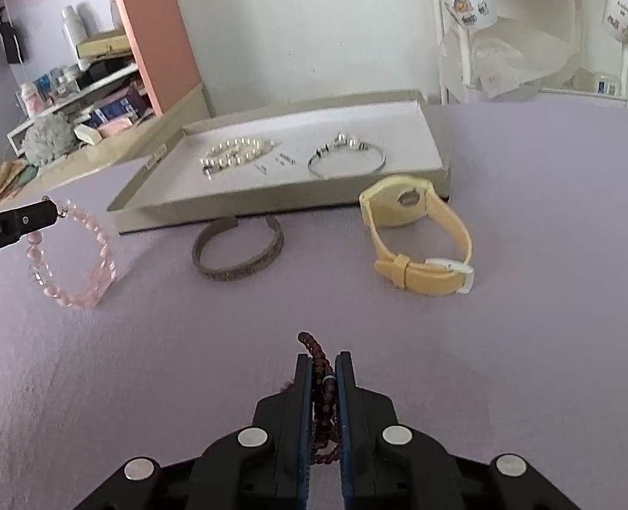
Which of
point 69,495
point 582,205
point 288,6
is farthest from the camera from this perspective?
point 288,6

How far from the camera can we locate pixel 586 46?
0.632 m

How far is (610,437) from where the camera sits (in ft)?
0.366

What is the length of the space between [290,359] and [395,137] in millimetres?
248

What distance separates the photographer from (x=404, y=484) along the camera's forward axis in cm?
6.1

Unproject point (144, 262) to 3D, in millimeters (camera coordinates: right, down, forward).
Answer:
(-136, 5, 274)

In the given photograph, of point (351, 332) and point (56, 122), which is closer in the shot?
point (351, 332)

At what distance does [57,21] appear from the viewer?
659 millimetres

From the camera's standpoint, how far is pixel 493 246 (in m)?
0.214

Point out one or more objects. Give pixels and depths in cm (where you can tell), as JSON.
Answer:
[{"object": "yellow watch", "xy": [414, 237], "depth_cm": 23.4}, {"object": "tray", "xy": [265, 205], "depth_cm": 27.6}, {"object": "dark red bead string", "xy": [322, 393]}, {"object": "grey-brown cuff bangle", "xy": [238, 249]}]

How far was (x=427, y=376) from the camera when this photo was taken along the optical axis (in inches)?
6.37

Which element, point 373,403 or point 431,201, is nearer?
point 373,403

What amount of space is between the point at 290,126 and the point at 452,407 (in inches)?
13.87

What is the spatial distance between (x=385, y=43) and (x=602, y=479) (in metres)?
0.890

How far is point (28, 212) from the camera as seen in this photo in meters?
0.190

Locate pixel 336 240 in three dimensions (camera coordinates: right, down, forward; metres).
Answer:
(0.015, -0.010, 0.247)

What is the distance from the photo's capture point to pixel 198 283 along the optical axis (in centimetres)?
24.2

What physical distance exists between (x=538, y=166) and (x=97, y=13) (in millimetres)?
1018
